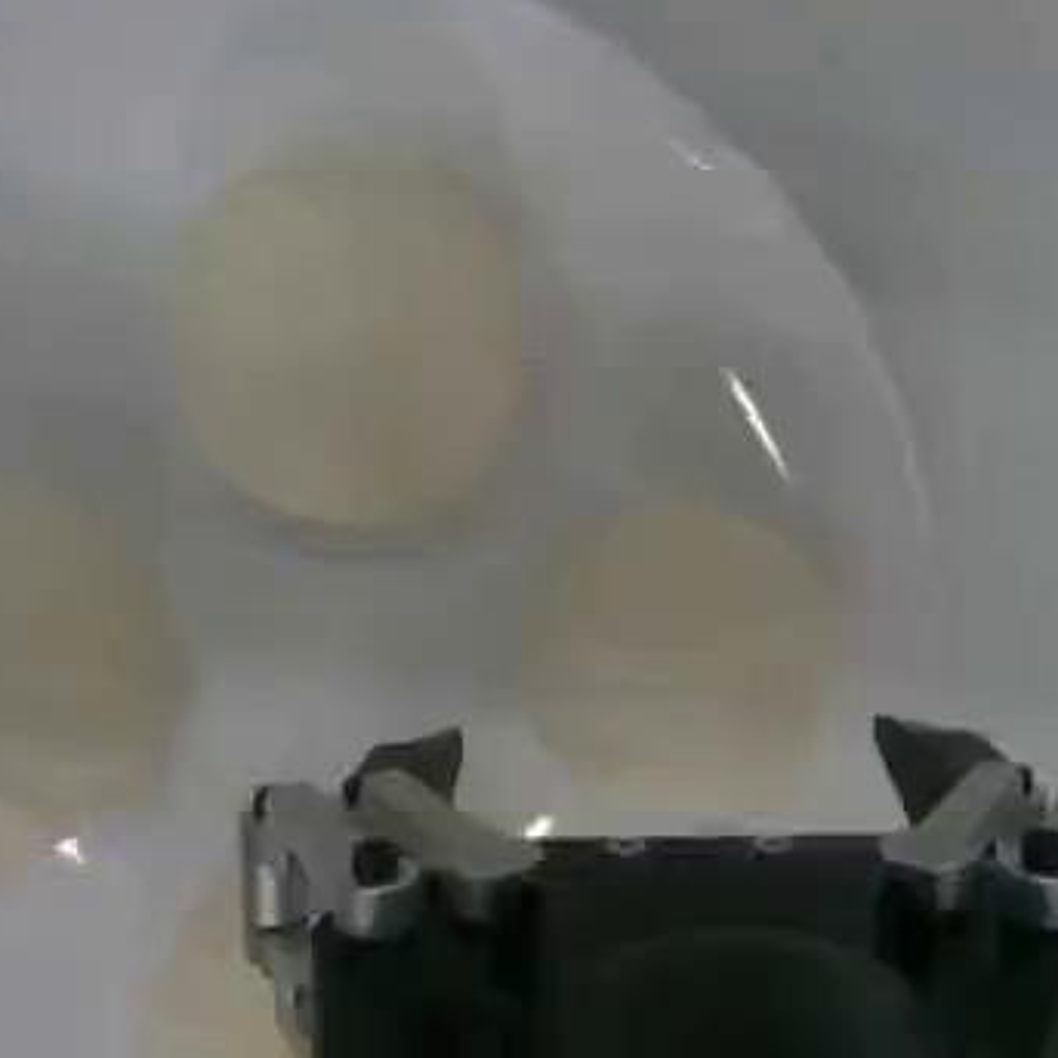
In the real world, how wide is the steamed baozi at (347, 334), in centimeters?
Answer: 7.5
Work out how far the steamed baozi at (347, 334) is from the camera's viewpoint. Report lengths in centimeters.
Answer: 22.9
